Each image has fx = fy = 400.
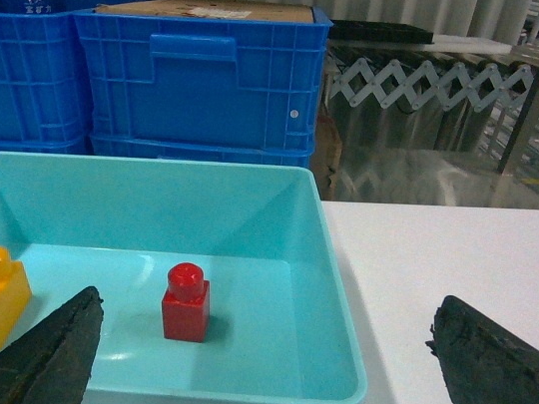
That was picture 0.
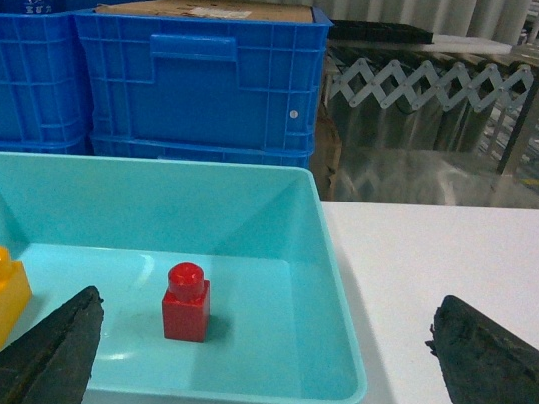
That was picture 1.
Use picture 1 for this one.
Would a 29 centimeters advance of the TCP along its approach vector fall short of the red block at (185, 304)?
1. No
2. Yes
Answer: 1.
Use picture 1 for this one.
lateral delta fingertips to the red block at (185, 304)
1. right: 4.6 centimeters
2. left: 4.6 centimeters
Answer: 2.
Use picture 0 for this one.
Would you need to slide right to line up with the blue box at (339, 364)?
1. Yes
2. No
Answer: 1.
